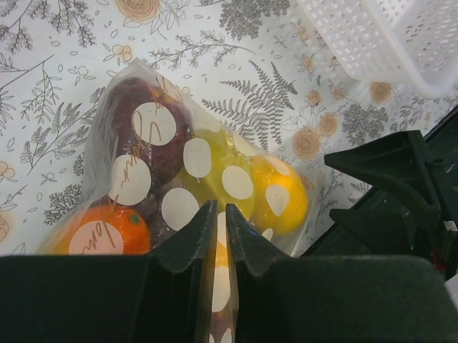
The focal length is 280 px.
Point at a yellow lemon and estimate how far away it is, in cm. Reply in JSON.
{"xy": [280, 211], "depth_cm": 24.6}
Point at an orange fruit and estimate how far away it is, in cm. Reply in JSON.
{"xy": [111, 230], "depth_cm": 16.0}
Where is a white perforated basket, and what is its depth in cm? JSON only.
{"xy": [387, 41], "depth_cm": 24.6}
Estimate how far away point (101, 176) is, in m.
0.186
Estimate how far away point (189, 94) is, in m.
0.285
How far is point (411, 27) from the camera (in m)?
0.379
